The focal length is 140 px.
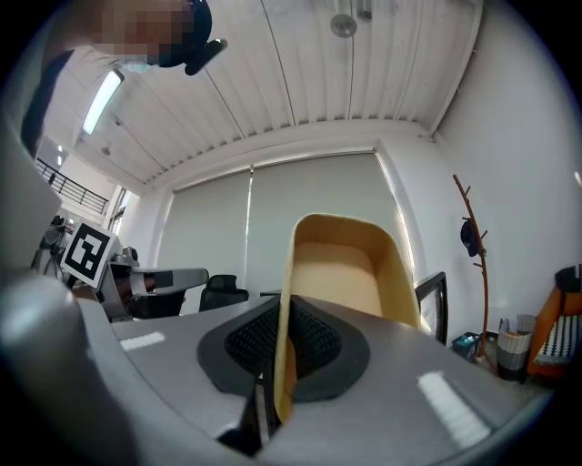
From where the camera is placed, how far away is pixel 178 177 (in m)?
2.04

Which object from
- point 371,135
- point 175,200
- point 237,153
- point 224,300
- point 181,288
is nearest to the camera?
point 181,288

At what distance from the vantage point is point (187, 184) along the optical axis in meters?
2.16

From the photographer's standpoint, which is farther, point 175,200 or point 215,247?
point 175,200

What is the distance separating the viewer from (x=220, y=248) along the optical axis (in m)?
1.66

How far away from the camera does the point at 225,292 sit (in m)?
1.19

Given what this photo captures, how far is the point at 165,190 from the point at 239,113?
2044mm

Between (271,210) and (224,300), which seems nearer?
(224,300)

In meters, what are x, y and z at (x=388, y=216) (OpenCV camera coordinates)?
(1.123, -0.143, 1.369)

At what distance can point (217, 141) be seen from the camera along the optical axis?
70.19 inches

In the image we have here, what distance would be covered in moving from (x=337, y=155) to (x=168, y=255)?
304.1 centimetres

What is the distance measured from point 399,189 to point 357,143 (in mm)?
834

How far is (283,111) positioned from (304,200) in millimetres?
1214

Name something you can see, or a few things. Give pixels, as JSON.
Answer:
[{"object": "container", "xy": [345, 267]}, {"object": "coat stand", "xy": [484, 282]}]

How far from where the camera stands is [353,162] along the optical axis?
166.5 cm

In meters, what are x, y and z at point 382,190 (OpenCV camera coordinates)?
(1.130, -0.465, 1.471)

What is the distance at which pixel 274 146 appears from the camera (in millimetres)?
1739

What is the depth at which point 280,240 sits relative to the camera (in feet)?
5.04
